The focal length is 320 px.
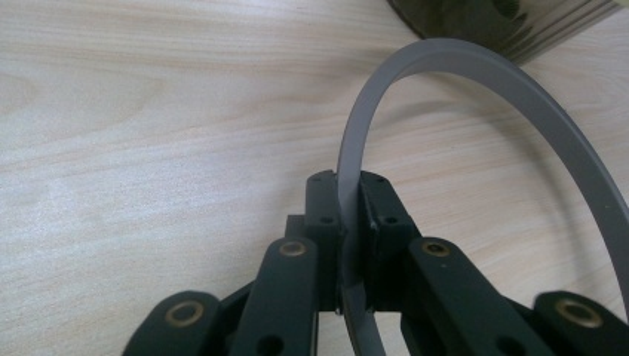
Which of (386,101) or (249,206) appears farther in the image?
(386,101)

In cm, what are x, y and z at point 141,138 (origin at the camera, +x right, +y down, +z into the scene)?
(-6.9, -1.6, 12.8)

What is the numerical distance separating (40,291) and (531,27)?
268 mm

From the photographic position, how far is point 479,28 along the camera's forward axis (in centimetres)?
19.9

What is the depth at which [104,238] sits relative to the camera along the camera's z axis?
0.370ft

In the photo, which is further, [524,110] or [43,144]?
[524,110]

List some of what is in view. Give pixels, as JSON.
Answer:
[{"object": "grey ring", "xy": [475, 89]}]

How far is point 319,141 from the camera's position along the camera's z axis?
161mm

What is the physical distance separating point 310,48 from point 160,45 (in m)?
0.076

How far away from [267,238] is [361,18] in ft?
0.493

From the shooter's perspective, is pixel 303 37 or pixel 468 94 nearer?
pixel 303 37

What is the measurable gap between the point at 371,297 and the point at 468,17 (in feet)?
0.622

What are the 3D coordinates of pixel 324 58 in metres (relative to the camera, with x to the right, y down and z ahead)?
(0.005, -0.067, 0.179)

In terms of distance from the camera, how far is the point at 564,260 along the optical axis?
21.0cm

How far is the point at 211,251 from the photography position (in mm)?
126

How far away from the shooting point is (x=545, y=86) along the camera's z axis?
0.878 feet

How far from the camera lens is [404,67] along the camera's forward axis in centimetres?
13.0

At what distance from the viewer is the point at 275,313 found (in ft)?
0.175
